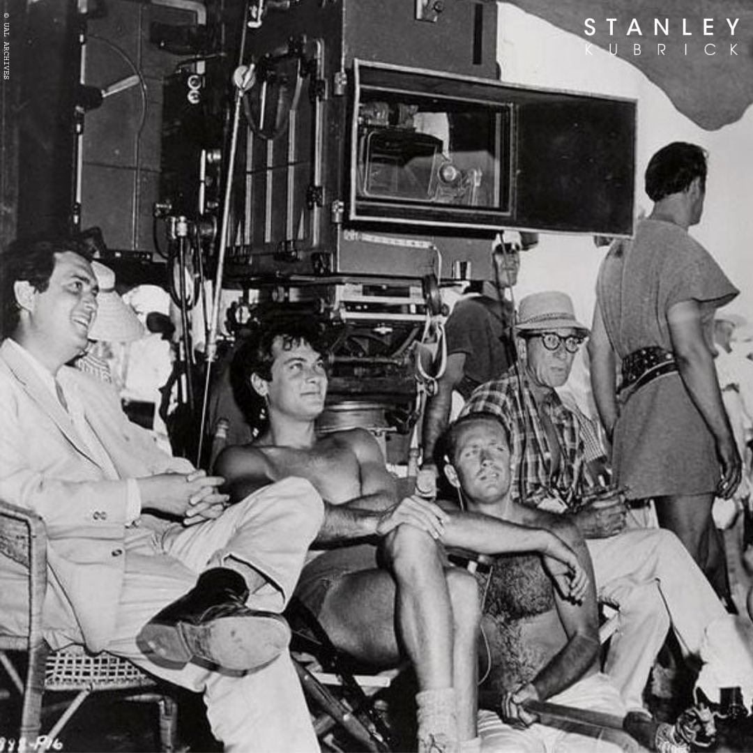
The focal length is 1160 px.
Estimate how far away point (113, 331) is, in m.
3.69
